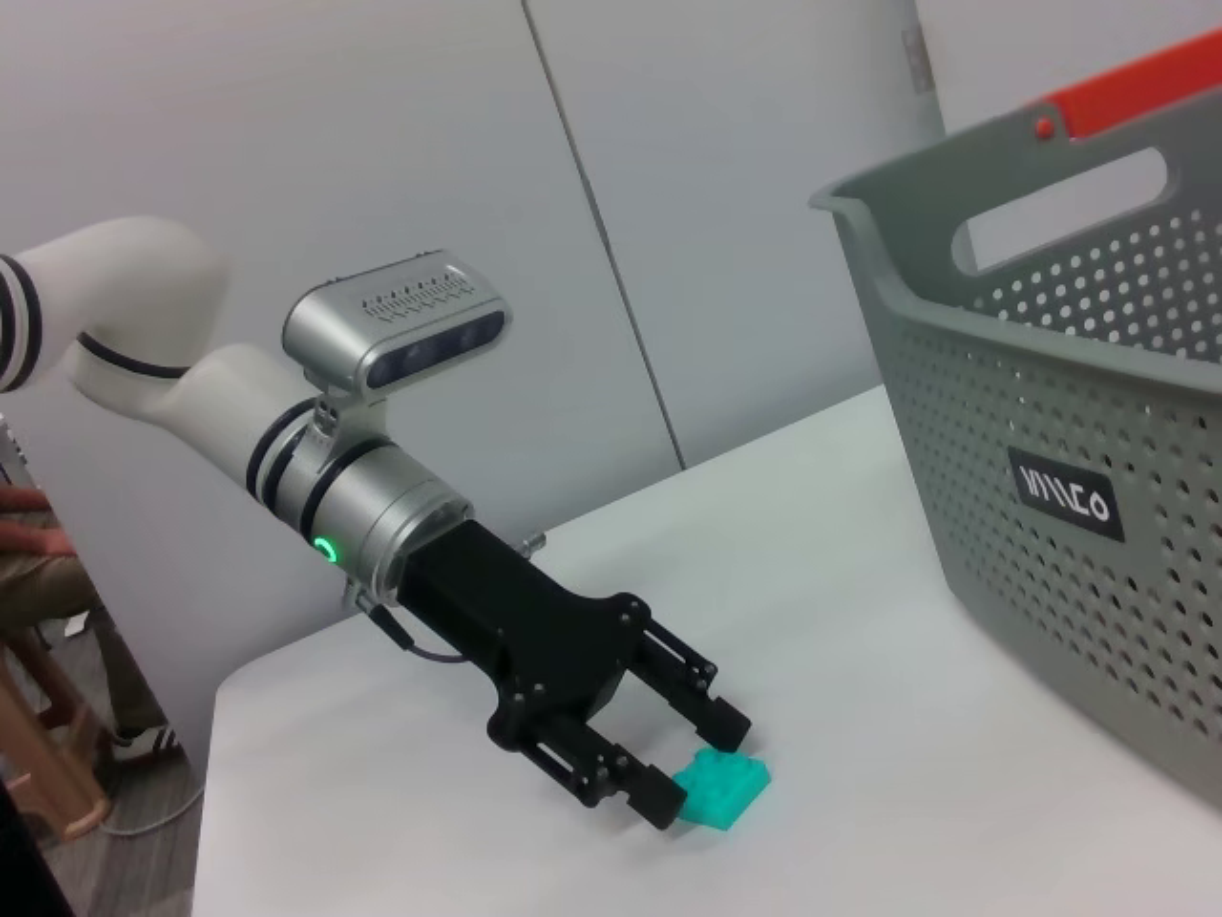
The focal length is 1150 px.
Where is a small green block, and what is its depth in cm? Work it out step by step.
Location: (722, 782)
Endpoints: (686, 819), (743, 755)
Span in pixels = √((743 − 686)² + (819 − 755)²) = 86 px
Physical span ≈ 3.5 cm
Distance = focal length × physical span ÷ span in pixels = 1150 × 3.5 ÷ 86 = 46.8 cm
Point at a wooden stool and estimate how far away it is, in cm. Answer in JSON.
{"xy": [52, 788], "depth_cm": 243.2}
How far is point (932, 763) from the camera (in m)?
0.439
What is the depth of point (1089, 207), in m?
0.774
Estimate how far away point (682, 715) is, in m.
0.486
